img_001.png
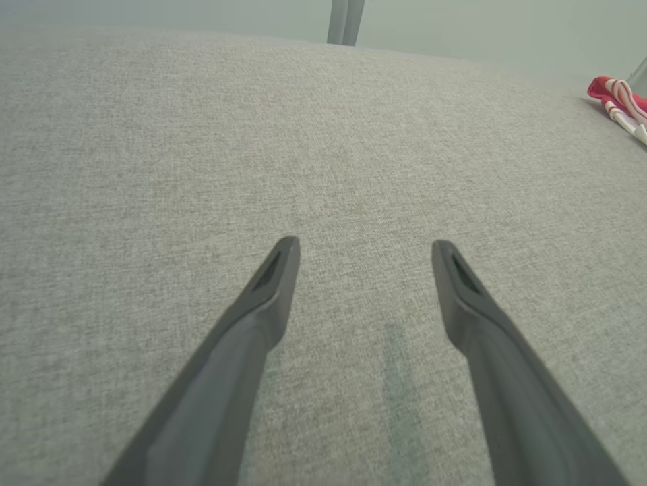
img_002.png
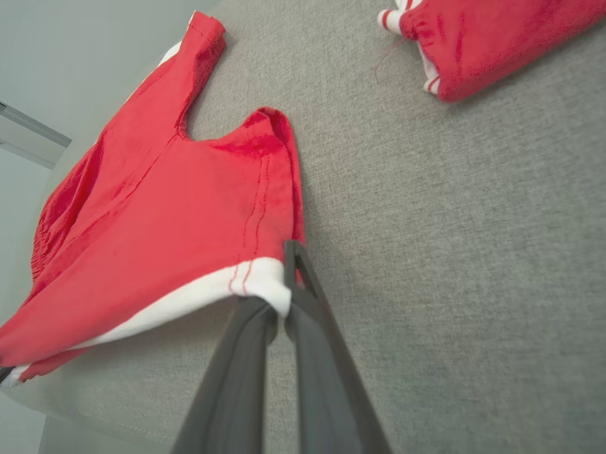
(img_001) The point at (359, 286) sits 0.135 m from the camera.
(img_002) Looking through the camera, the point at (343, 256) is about 0.148 m away.
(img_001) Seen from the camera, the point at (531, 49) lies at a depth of 0.688 m.
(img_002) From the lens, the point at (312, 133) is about 0.174 m away.
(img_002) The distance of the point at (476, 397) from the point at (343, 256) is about 0.071 m.
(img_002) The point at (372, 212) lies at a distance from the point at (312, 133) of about 0.060 m.
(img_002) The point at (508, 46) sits 0.114 m from the camera.
